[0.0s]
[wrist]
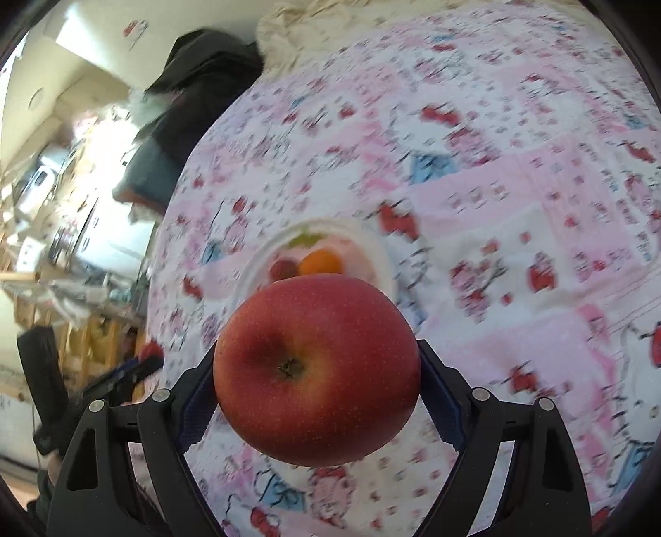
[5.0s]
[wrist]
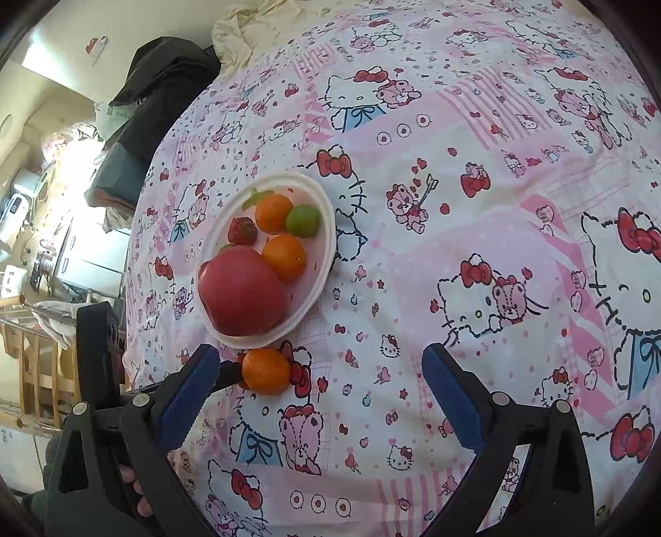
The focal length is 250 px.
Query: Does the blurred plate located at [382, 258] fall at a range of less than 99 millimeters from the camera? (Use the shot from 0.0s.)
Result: no
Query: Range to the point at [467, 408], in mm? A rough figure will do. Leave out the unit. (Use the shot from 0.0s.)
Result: 62
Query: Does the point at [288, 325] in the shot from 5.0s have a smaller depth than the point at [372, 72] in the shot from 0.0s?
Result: yes
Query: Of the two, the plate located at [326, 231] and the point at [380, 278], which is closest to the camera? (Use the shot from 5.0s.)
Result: point at [380, 278]
